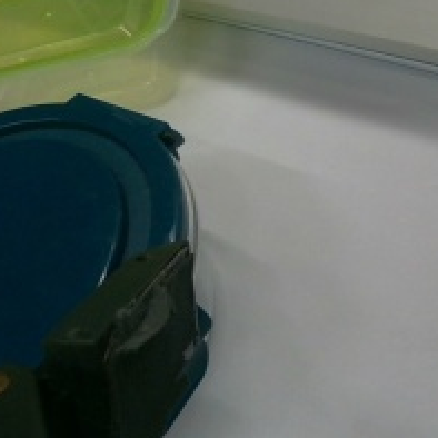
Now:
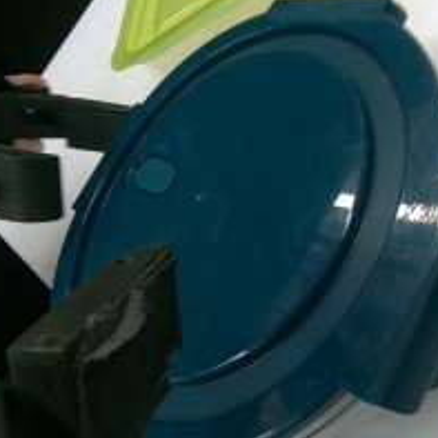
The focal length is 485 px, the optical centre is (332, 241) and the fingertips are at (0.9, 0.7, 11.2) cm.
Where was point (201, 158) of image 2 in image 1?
out of view
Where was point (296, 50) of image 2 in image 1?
[80, 148]
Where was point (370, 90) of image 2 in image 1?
[134, 198]
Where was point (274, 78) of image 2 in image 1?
[54, 168]
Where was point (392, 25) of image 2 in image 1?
[162, 150]
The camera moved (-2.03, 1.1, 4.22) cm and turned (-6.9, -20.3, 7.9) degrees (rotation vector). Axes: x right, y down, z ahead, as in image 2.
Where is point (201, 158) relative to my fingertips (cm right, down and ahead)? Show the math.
In image 1: out of view, so can't triangulate
Depth by eye ~ 15.5 cm
Right of the camera = (x - centre x) * depth / focal length = (201 - 332) * 15.5 / 485 = -4.2 cm
Down from the camera = (y - centre y) * depth / focal length = (158 - 241) * 15.5 / 485 = -2.7 cm
Offset = (right, down, depth) - fingertips = (-4.2, -2.7, 15.5) - (0.9, 0.7, 11.2) = (-5.1, -3.4, 4.3) cm
Would closing now pinch that exact spot? no
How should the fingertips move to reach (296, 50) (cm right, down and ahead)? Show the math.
In image 1: (80, 148)
Lens distortion: small
Corrected for the turn = (80, 148) rotated by (6.9, 20.3, -7.9) degrees = (254, 121)
Disparity in y = 121 - 50 = 71 px
Pixels from centre = 121 - 241 = -120 px
Depth = (focal length * move down - pixels from centre * move ahead) / disparity = (485 * 1.1 - (-120) * 4.22) / 71 = (533.5 - (-506.4)) / 71 = 1039.9 / 71 = 14.6 cm
Right of the camera = (x - centre x) * depth / focal length = (296 - 332) * 14.6 / 485 = -1.1 cm
Down from the camera = (y - centre y) * depth / focal length = (50 - 241) * 14.6 / 485 = -5.7 cm
Offset = (right, down, depth) - fingertips = (-1.1, -5.7, 14.6) - (0.9, 0.7, 11.2) = (-2.0, -6.4, 3.4) cm
Would closing now pinch that exact spot? no
